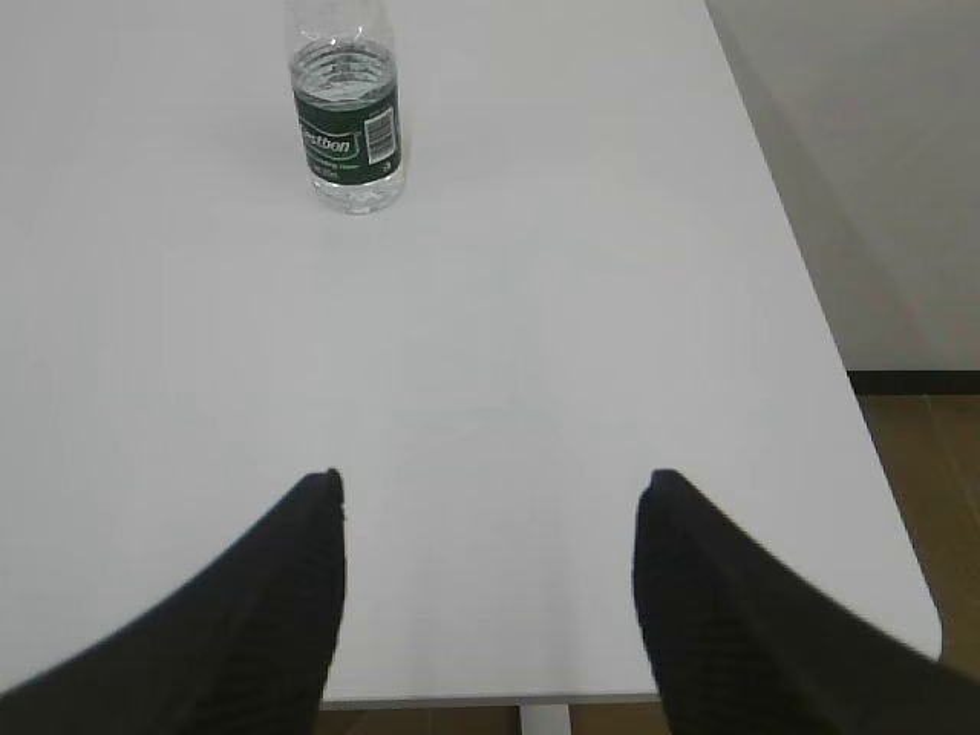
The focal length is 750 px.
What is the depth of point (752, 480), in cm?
35.7
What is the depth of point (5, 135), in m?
0.49
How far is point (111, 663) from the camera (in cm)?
6.9
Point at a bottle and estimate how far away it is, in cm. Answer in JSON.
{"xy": [348, 112], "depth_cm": 39.5}
